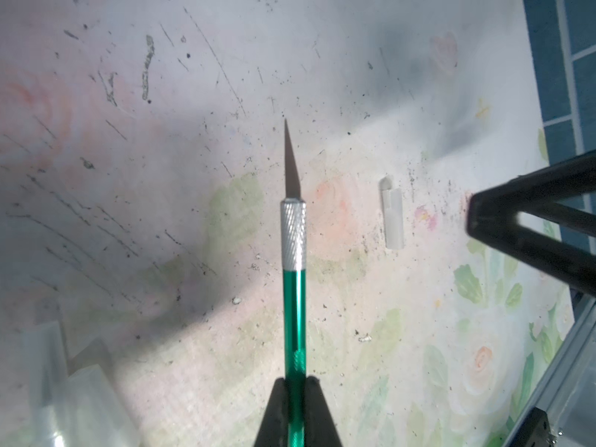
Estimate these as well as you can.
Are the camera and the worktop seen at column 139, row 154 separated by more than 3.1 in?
yes
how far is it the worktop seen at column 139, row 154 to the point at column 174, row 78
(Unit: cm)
3.7 cm
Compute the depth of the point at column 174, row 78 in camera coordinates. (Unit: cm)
11.9 cm
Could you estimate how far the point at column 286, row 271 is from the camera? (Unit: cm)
8.0 cm
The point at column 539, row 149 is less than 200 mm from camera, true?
no
